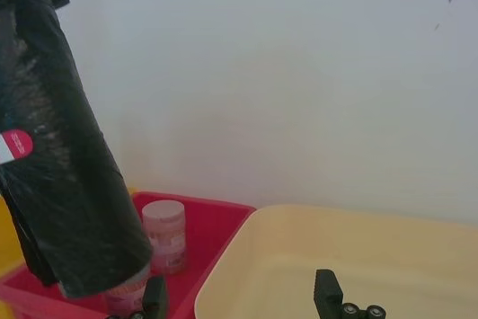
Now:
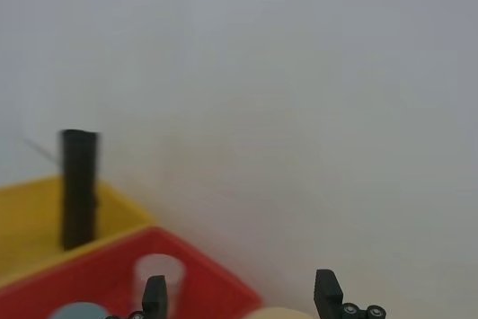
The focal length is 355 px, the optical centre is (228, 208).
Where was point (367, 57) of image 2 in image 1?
out of view
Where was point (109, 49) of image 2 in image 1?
hidden
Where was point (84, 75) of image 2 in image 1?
hidden
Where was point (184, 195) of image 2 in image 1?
[153, 166]
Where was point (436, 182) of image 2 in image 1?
[353, 64]
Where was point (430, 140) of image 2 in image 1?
[339, 34]
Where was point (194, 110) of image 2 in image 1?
[140, 85]
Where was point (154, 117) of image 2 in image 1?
[103, 105]
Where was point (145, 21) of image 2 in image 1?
[69, 21]
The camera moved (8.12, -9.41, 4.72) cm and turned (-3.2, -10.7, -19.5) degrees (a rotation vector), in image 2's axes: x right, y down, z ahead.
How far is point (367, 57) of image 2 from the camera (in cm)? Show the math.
In image 1: out of view, so can't triangulate
Depth ~ 31.3 cm
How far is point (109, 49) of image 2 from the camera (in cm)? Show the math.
In image 1: hidden, so can't triangulate
Depth ~ 51.1 cm
